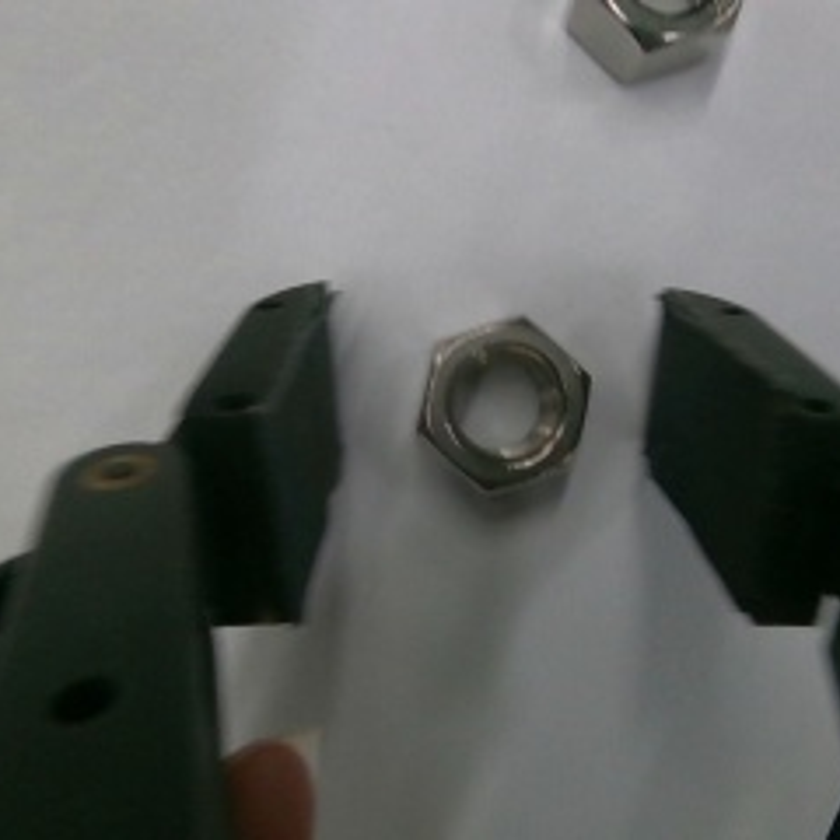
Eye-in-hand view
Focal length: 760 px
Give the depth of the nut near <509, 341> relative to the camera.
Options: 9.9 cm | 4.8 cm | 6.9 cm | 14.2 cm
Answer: 9.9 cm
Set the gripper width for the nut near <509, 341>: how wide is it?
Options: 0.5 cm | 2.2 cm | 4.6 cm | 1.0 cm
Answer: 2.2 cm
